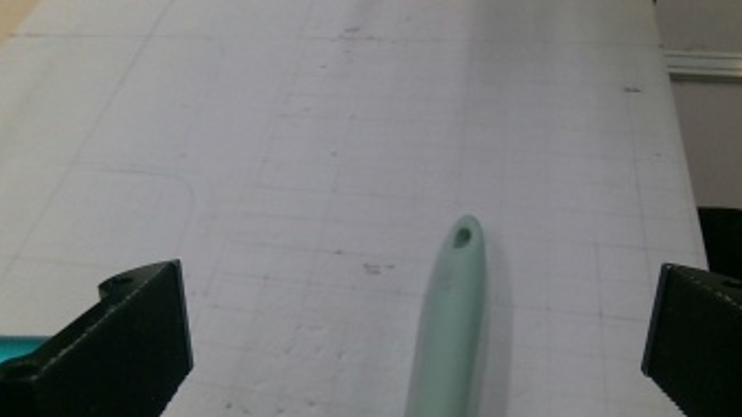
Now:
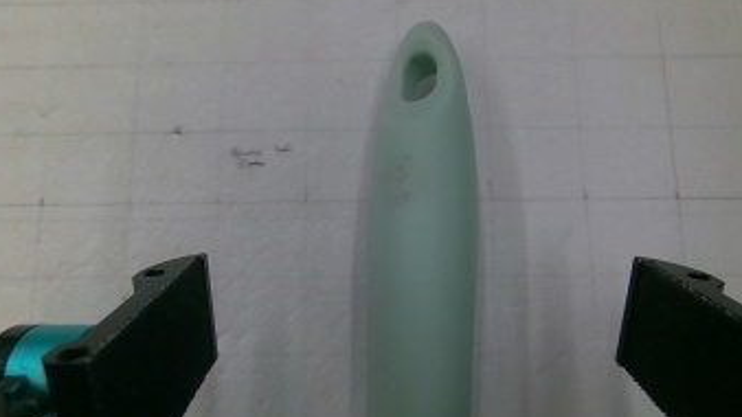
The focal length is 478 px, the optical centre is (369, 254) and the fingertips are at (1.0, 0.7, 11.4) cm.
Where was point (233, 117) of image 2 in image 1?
[368, 249]
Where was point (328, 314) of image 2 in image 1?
[401, 350]
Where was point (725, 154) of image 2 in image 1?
[630, 296]
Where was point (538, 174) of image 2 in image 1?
[523, 294]
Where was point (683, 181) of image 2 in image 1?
[605, 306]
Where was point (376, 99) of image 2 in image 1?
[440, 248]
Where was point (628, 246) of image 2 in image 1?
[571, 338]
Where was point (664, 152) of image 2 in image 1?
[594, 291]
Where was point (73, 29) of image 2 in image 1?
[296, 201]
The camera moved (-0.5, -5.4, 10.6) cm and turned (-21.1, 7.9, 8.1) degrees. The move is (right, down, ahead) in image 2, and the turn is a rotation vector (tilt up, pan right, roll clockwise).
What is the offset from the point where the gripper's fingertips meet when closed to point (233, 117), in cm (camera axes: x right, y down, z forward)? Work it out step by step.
Same point in image 1: (368, 249)
Lens distortion: small
Without the rotation = (368, 249) rotated by (21.1, -7.9, -8.1) degrees = (284, 68)
Shift in x = 284 − 233 = 51 px
Pixels from centre = 284 − 369 = -85 px
Depth = (focal length × move right − pixels from centre × move ahead) / shift = (478 × (-0.5) − (-85) × 10.6) / 51 = (-239 − (-901)) / 51 = 662 / 51 = 13.0 cm
Right of the camera = (x − centre x) × depth / focal length = (233 − 369) × 13.0 / 478 = -3.7 cm
Down from the camera = (y − centre y) × depth / focal length = (117 − 254) × 13.0 / 478 = -3.7 cm
From the fingertips = (right, down, depth) − fingertips = (-3.7, -3.7, 13.0) − (1.0, 0.7, 11.4) = (-4.7, -4.4, 1.6) cm
Between the fingers? no
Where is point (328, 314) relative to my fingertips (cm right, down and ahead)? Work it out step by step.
Same point in image 1: (401, 350)
Lens distortion: small
Without the rotation = (401, 350) rotated by (21.1, -7.9, -8.1) degrees = (335, 171)
Shift in y = 171 − 314 = -143 px
Pixels from centre = 171 − 254 = -83 px
Depth = (focal length × move down − pixels from centre × move ahead) / shift = (478 × (-5.4) − (-83) × 10.6) / (-143) = (-2581.2 − (-879.8)) / (-143) = -1701.4 / (-143) = 11.9 cm
Right of the camera = (x − centre x) × depth / focal length = (328 − 369) × 11.9 / 478 = -1.0 cm
Down from the camera = (y − centre y) × depth / focal length = (314 − 254) × 11.9 / 478 = 1.5 cm
From the fingertips = (right, down, depth) − fingertips = (-1.0, 1.5, 11.9) − (1.0, 0.7, 11.4) = (-2.0, 0.8, 0.5) cm
Between the fingers? yes
